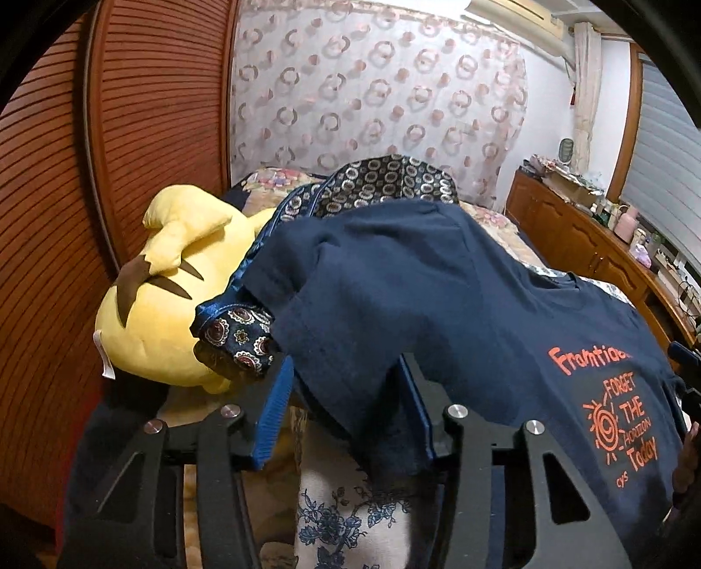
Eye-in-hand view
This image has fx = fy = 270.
which one closer to camera, the spot at pixel (373, 399) or the spot at pixel (281, 164)? spot at pixel (373, 399)
depth check: the spot at pixel (384, 208) beyond the spot at pixel (381, 70)? Return a boolean. False
Of the two, the spot at pixel (322, 160) and the spot at pixel (408, 457), which is closest to the camera? spot at pixel (408, 457)
What is the depth value of the spot at pixel (300, 206)? Report lengths in millimetres. Number only. 264
What's the length of the vector from the spot at pixel (408, 457) to the spot at pixel (322, 160)? Report lengths in millimetres. Number only. 1991
Report the point-to-point distance between the spot at pixel (381, 70) and the spot at pixel (373, 399). Report lengths in millimetres. Number only. 2011
